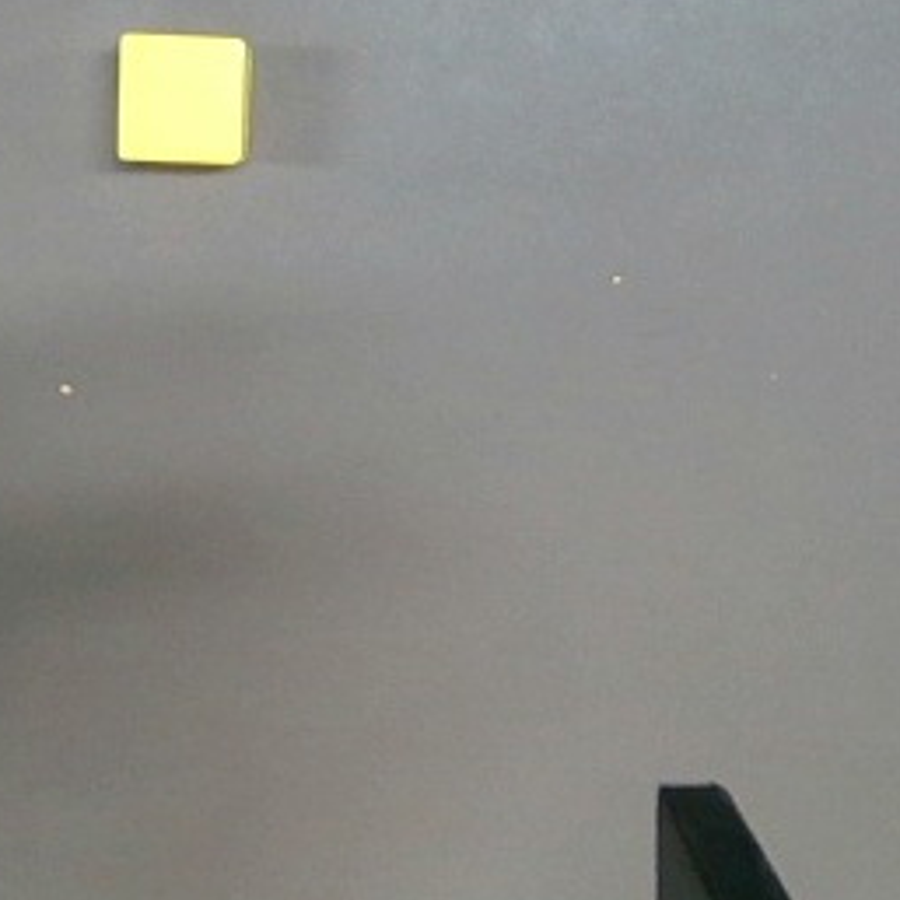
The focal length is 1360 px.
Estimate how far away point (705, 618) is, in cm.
61.3
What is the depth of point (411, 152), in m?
0.59
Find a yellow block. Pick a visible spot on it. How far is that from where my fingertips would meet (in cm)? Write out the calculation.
Where the fingertips would meet: pixel (259, 814), depth ~ 16.4 cm
Yellow block: pixel (187, 85), depth ~ 52.6 cm
Forward = object depth - fingertip depth = 52.6 - 16.4 = 36.2 cm
Right of the fingertips ~ -5.2 cm
Down from the fingertips ~ -15.1 cm
Straight-line distance = sqrt(forward**2 + right**2 + down**2) = sqrt(36.2**2 + (-5.2)**2 + (-15.1)**2) = 39.6 cm
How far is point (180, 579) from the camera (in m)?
0.61
